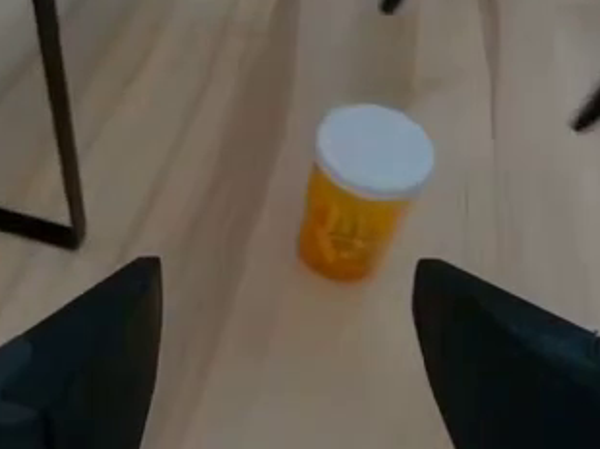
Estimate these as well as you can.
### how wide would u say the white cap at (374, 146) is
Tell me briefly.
About 1.7 in.

